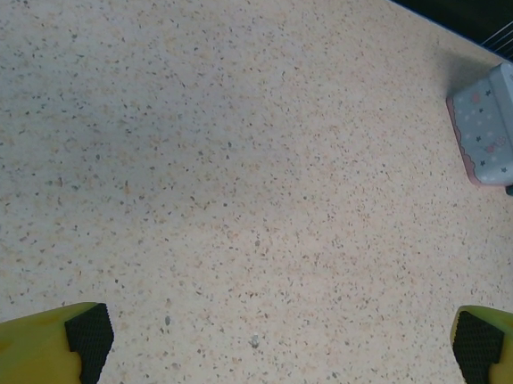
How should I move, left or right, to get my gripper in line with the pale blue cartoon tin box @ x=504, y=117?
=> right
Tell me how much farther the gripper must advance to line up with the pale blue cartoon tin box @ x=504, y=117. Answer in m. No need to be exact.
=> 0.32 m
